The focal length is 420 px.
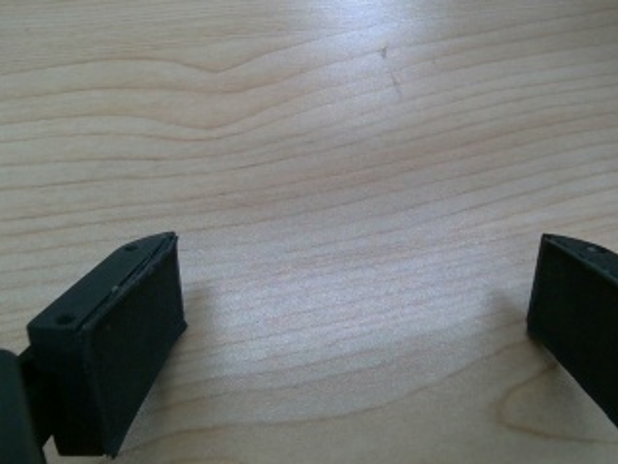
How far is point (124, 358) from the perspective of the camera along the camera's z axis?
6.8 cm

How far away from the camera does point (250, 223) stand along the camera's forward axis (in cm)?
11.5

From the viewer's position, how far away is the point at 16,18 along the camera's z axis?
15.6 cm

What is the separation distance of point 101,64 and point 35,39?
30 mm

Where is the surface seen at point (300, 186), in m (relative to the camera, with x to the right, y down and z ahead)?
(-0.002, -0.013, 0.120)

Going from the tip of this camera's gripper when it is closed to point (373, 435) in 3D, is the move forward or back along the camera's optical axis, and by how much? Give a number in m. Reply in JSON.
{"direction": "back", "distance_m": 0.023}

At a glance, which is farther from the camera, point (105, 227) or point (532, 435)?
point (105, 227)

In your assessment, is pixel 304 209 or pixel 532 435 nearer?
pixel 532 435

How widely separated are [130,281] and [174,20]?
0.120 meters

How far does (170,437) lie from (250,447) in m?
0.017

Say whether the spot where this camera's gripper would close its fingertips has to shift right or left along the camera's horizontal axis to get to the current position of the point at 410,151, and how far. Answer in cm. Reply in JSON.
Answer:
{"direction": "right", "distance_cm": 1.8}

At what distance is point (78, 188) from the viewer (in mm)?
121

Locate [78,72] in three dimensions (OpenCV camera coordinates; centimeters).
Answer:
(-7.8, -5.4, 14.2)

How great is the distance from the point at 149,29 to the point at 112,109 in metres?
0.038

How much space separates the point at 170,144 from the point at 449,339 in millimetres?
96

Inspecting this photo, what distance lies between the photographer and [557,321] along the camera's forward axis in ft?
0.258

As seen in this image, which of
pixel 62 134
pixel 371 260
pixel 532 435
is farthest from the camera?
pixel 62 134

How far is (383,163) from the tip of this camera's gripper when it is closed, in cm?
3.1

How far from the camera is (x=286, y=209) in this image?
11.7cm

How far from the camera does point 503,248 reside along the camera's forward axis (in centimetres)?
11.0

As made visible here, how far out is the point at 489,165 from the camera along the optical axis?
122 mm

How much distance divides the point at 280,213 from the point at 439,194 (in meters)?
0.045

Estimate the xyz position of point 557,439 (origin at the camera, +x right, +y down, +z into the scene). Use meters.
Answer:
(0.053, 0.045, 0.088)

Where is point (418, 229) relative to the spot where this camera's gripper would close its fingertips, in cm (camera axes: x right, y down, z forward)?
(1.7, -0.8, 0.0)

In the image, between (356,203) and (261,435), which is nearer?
(261,435)

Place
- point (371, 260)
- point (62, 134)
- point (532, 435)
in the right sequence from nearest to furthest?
point (532, 435)
point (371, 260)
point (62, 134)

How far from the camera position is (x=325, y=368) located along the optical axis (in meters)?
0.097
